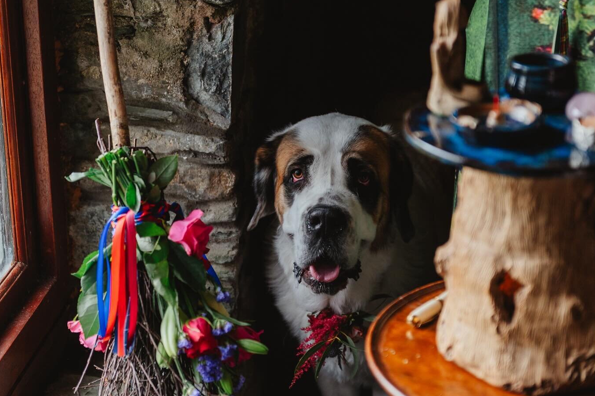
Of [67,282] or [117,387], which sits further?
[67,282]

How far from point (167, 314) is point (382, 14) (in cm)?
163

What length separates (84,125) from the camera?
1.55 meters

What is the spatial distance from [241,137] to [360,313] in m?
0.55

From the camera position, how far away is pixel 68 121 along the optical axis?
60.9 inches

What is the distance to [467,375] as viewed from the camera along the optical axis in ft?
2.97

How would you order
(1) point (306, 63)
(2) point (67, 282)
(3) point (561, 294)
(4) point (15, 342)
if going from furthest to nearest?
(1) point (306, 63) > (2) point (67, 282) > (4) point (15, 342) > (3) point (561, 294)

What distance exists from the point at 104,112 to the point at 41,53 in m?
0.20

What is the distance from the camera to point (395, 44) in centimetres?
245

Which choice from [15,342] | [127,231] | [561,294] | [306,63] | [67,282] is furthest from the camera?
[306,63]

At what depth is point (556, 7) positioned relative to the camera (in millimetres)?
1052

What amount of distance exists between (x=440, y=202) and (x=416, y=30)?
779mm

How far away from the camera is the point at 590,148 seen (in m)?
0.73

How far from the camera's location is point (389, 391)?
0.90 metres

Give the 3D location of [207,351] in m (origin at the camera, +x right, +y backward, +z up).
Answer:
(-0.17, -1.20, -0.29)

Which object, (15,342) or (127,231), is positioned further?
(15,342)

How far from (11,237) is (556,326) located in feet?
3.80

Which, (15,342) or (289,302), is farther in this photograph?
(289,302)

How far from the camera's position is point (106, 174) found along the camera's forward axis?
3.92ft

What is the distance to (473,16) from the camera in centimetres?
124

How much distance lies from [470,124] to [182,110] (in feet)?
2.93

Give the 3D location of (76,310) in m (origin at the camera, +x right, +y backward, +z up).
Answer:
(-0.58, -1.66, -0.29)

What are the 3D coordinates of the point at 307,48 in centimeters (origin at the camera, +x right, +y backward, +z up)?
(3, -224, 52)
